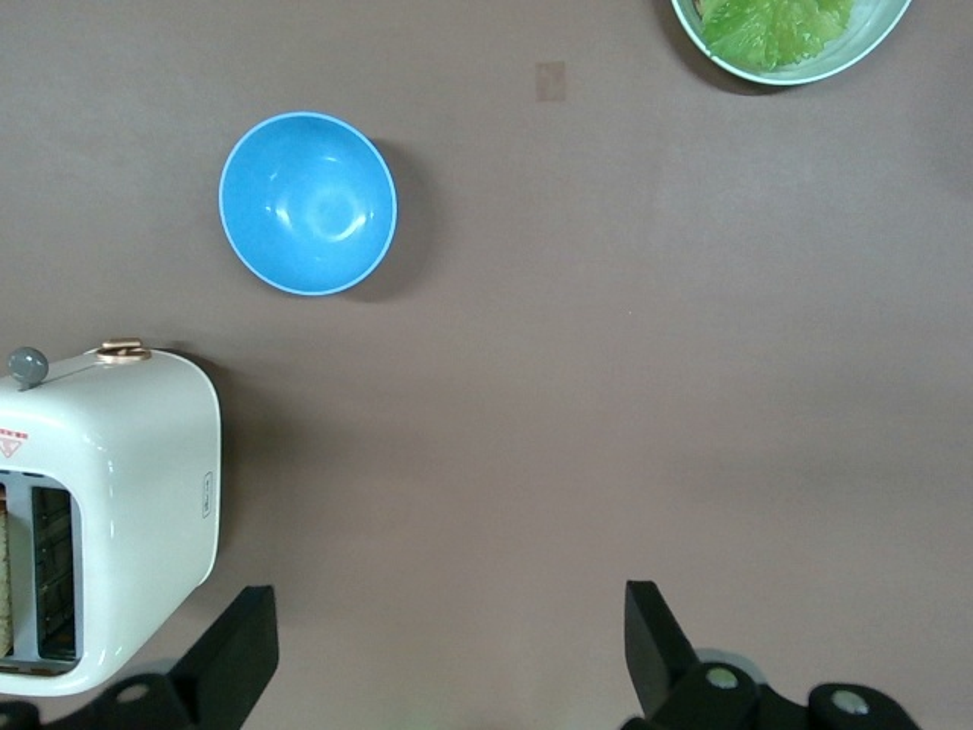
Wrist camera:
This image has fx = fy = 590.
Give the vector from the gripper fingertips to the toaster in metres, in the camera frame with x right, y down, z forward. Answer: (-0.242, -0.024, 0.222)
